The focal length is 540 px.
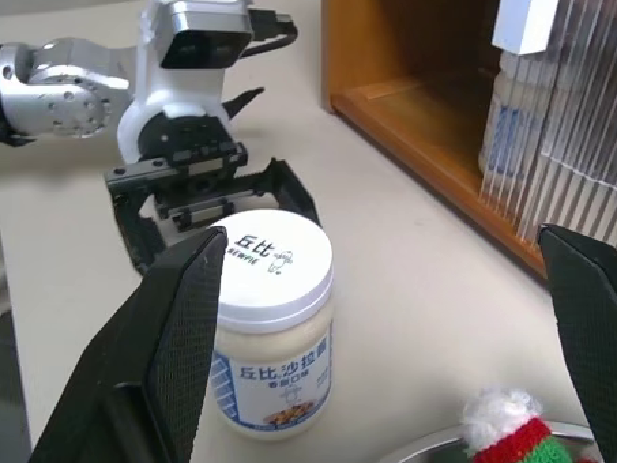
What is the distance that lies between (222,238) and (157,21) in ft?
0.593

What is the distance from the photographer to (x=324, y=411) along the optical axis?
258 millimetres

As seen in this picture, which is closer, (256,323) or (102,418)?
(102,418)

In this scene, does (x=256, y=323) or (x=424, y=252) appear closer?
(x=256, y=323)

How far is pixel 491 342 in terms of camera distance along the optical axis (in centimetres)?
28.5

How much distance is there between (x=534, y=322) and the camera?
29.4cm

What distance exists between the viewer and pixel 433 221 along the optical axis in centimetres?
35.9

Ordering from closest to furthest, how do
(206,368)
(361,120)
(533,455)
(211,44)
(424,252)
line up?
(206,368) → (533,455) → (211,44) → (424,252) → (361,120)

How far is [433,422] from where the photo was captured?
9.96 inches

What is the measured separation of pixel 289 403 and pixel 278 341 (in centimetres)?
3.9

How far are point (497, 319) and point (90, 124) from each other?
26.8 centimetres

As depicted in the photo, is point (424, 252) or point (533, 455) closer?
point (533, 455)

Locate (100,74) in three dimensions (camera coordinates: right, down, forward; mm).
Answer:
(-123, -94, 323)

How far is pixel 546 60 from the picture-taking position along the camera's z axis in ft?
0.844

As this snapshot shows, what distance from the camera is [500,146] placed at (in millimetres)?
311

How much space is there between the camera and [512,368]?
274 millimetres

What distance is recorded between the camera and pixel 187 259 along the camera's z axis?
0.301 ft

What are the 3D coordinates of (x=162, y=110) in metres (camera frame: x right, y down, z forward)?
(-0.077, -0.064, 0.286)

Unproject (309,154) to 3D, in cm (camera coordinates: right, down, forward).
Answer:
(0.2, -6.0, 41.9)

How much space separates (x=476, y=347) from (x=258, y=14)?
20.9cm

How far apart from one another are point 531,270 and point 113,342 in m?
0.298

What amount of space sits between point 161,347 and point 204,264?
0.082 ft

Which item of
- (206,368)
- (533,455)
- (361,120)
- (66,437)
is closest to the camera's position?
(66,437)
